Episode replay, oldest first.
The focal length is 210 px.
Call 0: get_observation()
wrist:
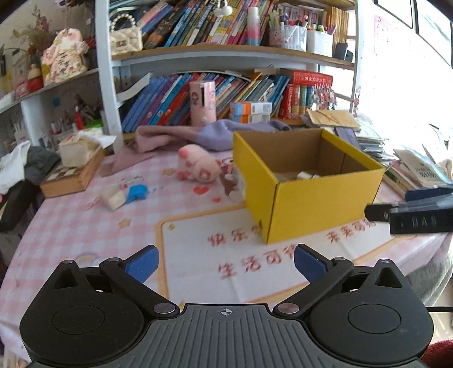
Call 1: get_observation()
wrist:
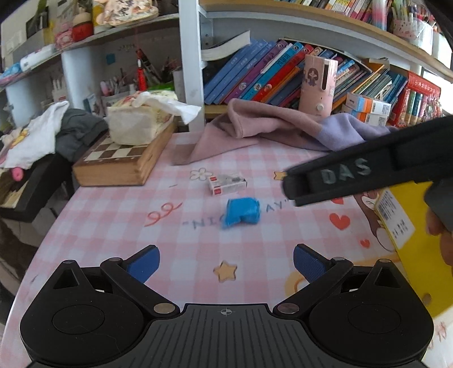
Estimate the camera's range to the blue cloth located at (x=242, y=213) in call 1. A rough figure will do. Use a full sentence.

The z-distance from the camera to the blue cloth located at (x=242, y=213) in call 1 is 26cm.

